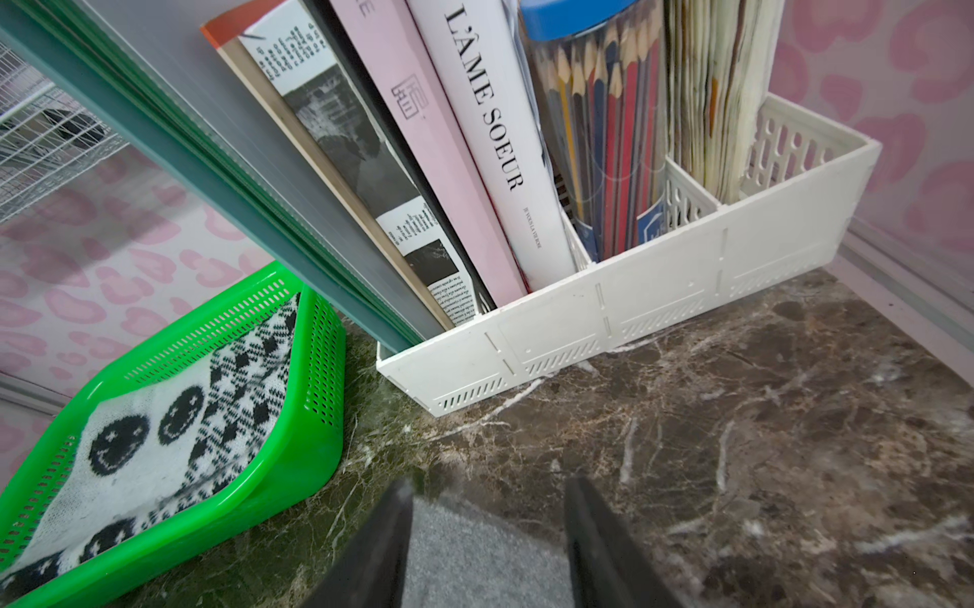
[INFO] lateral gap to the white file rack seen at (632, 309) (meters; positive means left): -0.11
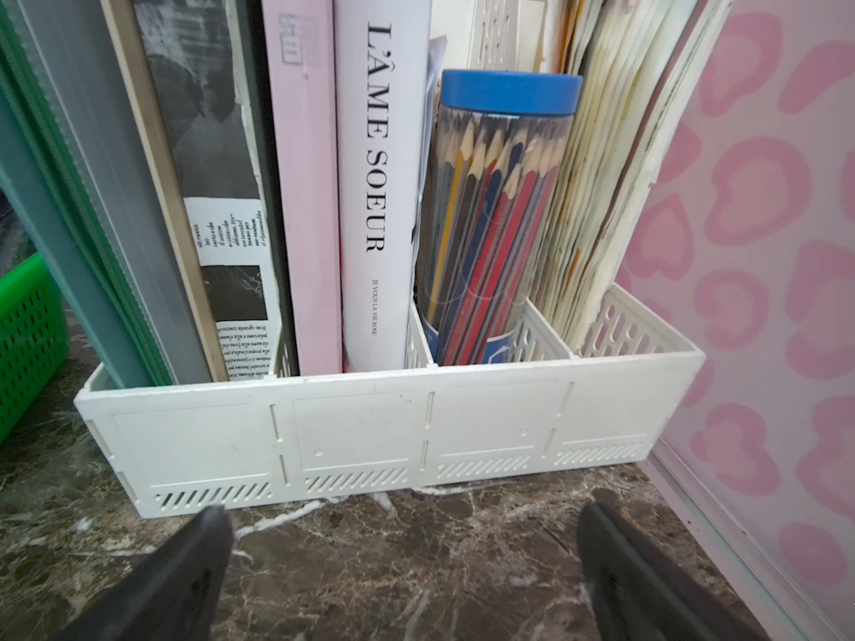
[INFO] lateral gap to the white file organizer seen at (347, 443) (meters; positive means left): +0.03
